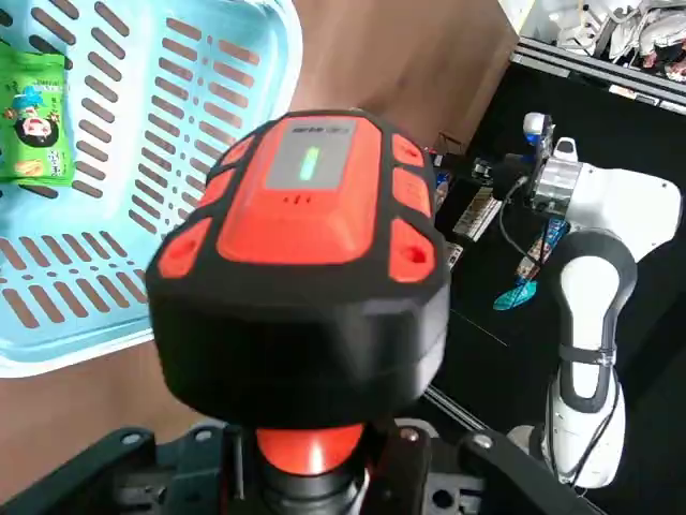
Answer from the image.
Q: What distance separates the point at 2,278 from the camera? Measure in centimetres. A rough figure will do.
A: 35 centimetres
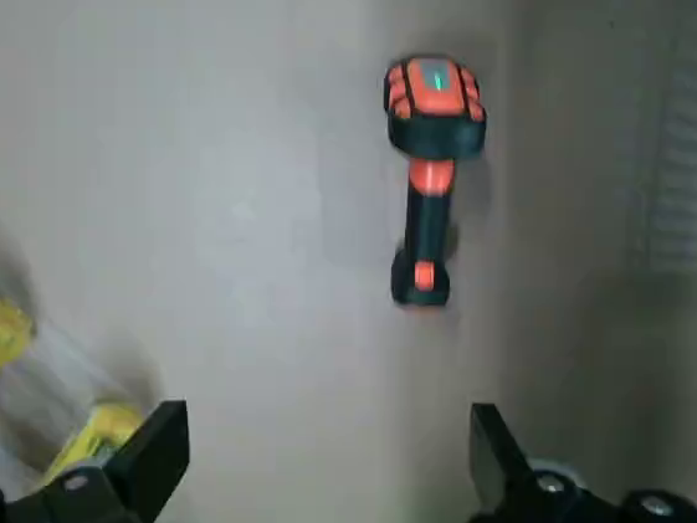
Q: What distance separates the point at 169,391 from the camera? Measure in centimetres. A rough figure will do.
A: 52 centimetres
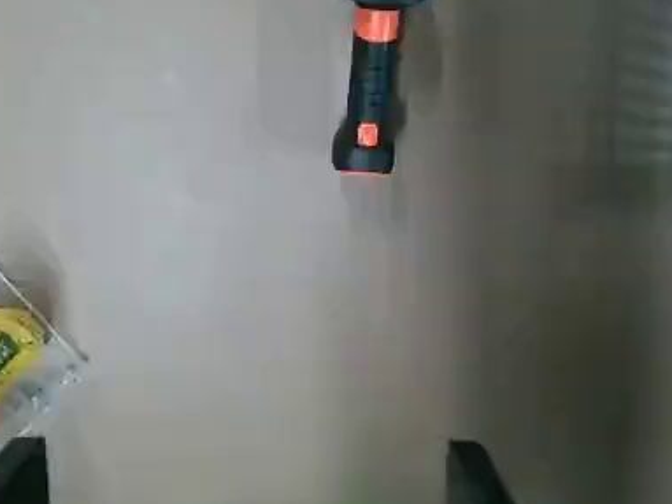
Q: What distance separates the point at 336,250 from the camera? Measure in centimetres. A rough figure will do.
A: 62 centimetres
